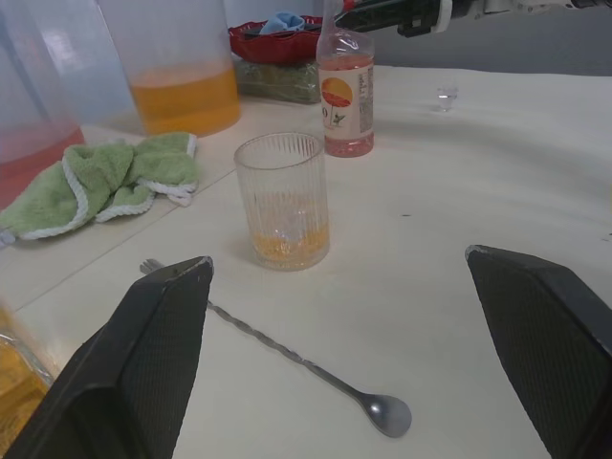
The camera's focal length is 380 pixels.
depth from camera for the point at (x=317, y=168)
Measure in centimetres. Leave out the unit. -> 27.4
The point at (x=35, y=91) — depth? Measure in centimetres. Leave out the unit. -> 41.4
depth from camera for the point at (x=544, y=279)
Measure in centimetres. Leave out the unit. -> 7.1
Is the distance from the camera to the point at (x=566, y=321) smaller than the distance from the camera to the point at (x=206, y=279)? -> Yes
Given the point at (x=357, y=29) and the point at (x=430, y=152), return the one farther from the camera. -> point at (x=430, y=152)
